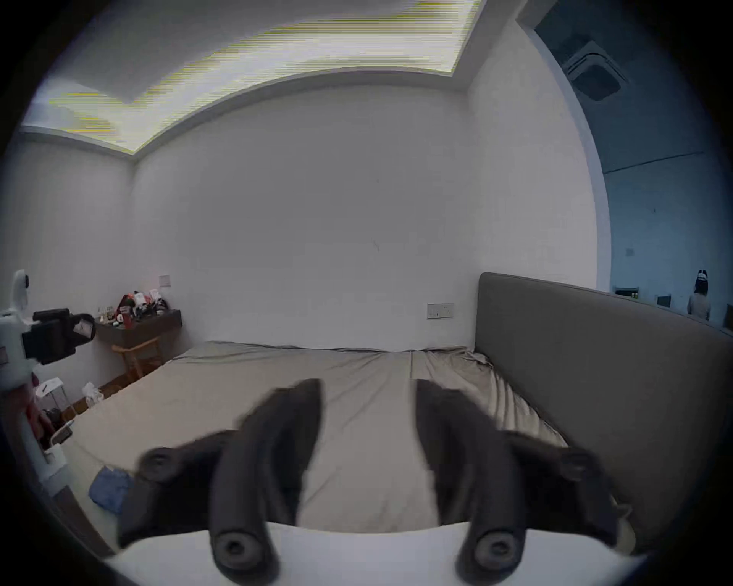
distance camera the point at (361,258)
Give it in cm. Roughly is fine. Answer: ~128 centimetres
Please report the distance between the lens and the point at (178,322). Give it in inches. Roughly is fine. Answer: ~53 inches
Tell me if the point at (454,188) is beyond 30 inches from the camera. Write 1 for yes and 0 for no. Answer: 1
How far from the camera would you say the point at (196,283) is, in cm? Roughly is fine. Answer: ~134 centimetres
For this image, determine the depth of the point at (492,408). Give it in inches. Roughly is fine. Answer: ~28 inches
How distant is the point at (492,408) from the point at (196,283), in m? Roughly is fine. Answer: ~2.00 metres
